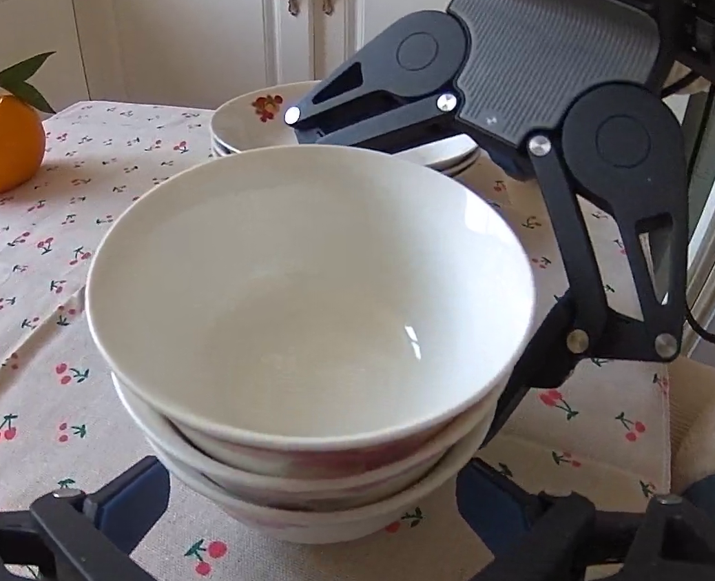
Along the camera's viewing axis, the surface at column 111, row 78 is 109.7 cm out.
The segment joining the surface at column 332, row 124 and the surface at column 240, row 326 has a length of 10.1 cm.
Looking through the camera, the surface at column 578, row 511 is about 8.6 cm away.
